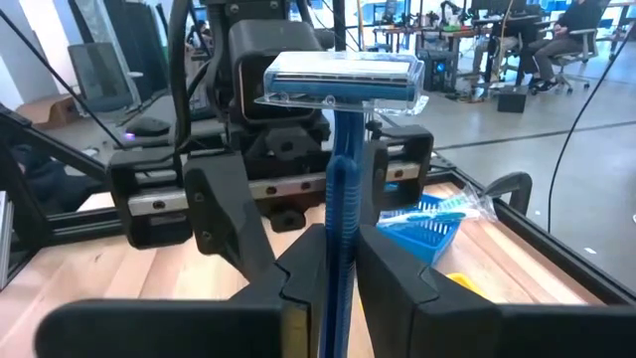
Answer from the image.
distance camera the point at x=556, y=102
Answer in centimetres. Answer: Roughly 371.2 cm.
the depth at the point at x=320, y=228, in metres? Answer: Looks like 0.100 m.
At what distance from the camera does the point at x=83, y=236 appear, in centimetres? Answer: Somewhere near 52.3 cm.
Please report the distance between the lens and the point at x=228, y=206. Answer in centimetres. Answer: Roughly 15.0 cm from the viewpoint.
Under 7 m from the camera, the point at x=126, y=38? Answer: Yes
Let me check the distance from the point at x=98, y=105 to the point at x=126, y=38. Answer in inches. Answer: My estimate is 38.5 in.
